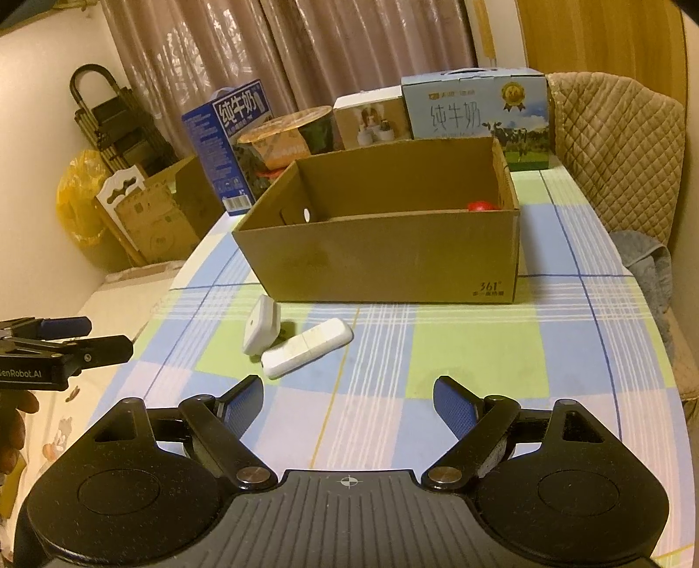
is the spot at (177, 119) closer than 100 inches to the camera
Yes or no?
yes

From where this photo was taken, how far away is the spot at (568, 154), in inches?
about 21.6 inches

Which is farther away in this picture, the spot at (121, 351) or the spot at (465, 400)?
the spot at (121, 351)

I'm trying to figure out if the spot at (619, 387) or the spot at (100, 234) is closer to the camera. Which?
the spot at (619, 387)

the depth at the spot at (271, 427), in inches?
about 12.8 inches

Distance from the spot at (568, 154) to the spot at (100, 234), in inches?
about 73.1 inches

